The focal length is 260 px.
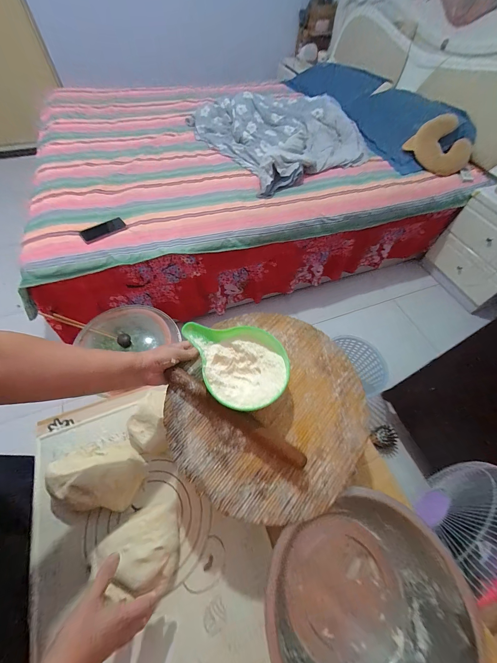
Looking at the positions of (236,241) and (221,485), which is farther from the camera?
(236,241)

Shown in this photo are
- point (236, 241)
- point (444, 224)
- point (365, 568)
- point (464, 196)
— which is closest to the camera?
point (365, 568)

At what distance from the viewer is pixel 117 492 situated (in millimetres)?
480

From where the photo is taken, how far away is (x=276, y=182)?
1143 millimetres

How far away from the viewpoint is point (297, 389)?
1.576 feet

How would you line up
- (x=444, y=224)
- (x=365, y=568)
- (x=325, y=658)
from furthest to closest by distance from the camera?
(x=444, y=224) → (x=365, y=568) → (x=325, y=658)

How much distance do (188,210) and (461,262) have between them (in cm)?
144.7

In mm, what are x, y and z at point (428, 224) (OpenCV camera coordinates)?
(992, -592, 1410)

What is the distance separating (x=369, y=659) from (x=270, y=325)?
571 millimetres

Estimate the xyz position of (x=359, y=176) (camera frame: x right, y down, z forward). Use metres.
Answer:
(0.555, -0.775, 1.277)

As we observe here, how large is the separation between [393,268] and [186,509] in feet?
5.63

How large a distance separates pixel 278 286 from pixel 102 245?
0.80 m

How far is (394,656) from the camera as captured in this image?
1.332ft

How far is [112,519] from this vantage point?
18.94 inches

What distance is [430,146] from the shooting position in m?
1.30

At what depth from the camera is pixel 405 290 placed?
5.101ft

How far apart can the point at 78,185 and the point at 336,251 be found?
1.23 metres

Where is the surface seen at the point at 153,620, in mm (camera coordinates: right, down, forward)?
(-156, 474, 419)

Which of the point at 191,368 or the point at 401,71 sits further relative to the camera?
the point at 401,71

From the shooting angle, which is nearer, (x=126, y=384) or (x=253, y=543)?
(x=126, y=384)

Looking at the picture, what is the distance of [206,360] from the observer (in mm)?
438

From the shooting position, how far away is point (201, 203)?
1.09m

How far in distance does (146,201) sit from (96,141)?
0.58m
